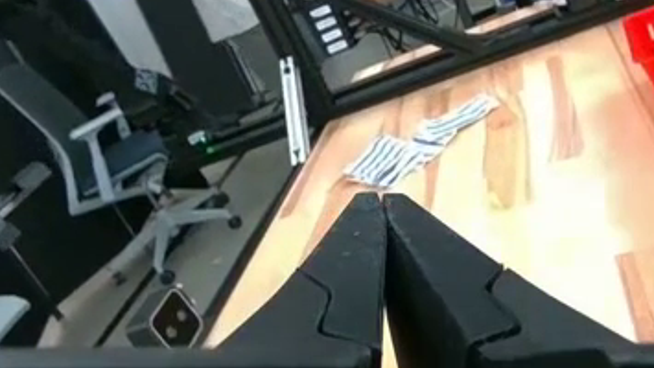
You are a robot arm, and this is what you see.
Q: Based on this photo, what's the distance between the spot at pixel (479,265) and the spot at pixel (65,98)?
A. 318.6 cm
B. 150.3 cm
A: A. 318.6 cm
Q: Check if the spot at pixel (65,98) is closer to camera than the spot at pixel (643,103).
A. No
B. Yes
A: A. No
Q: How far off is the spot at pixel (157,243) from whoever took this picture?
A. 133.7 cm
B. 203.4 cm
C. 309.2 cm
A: C. 309.2 cm
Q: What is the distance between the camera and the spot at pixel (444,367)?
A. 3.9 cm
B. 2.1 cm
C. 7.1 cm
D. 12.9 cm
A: C. 7.1 cm
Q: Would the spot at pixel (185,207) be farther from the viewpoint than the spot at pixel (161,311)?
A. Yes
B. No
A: A. Yes
